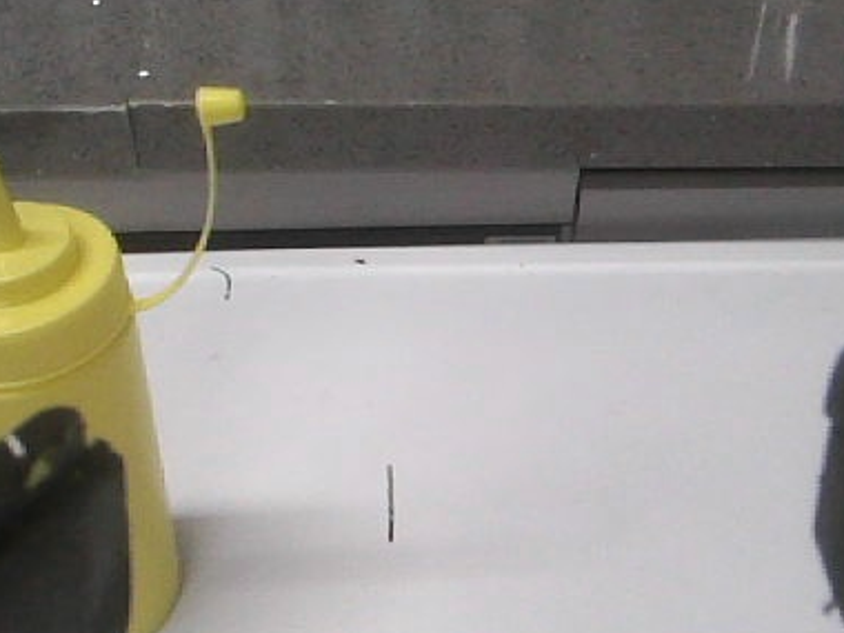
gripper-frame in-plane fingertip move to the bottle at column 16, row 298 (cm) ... 12.2 to the left, 6.7 down
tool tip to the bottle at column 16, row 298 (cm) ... 22.2
